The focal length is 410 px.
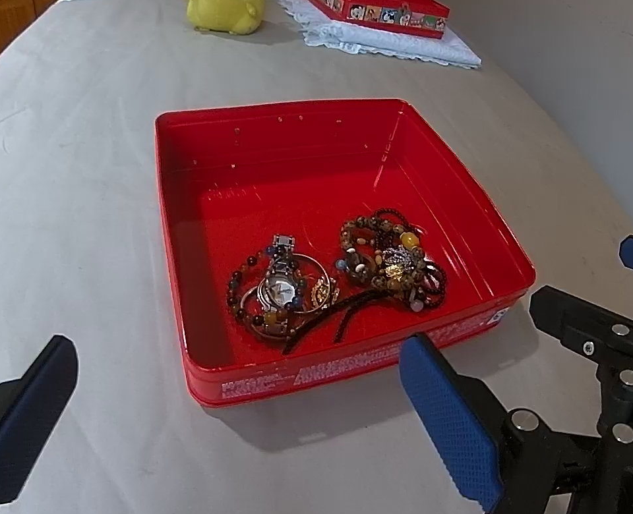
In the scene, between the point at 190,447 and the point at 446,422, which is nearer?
the point at 446,422

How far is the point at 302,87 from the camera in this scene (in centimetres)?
49.2

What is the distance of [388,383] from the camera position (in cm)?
27.1

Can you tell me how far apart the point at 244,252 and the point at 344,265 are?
0.261 ft

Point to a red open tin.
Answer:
[174, 234]

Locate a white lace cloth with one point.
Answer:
(398, 43)

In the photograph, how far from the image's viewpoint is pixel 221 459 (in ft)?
0.71

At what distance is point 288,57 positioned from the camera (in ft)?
1.80

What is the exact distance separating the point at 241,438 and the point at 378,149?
312 mm

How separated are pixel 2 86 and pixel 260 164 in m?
0.41

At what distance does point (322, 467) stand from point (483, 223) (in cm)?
22.4

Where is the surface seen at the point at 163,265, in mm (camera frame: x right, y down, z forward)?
(-116, 7, 292)

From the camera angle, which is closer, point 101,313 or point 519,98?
point 101,313

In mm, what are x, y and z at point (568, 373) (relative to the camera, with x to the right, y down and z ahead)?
(229, 106, 299)

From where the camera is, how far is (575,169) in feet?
1.70

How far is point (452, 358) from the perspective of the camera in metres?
0.29

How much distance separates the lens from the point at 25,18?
1.43 meters

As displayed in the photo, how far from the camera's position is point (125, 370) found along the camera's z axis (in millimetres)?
237

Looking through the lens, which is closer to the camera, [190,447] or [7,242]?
[190,447]
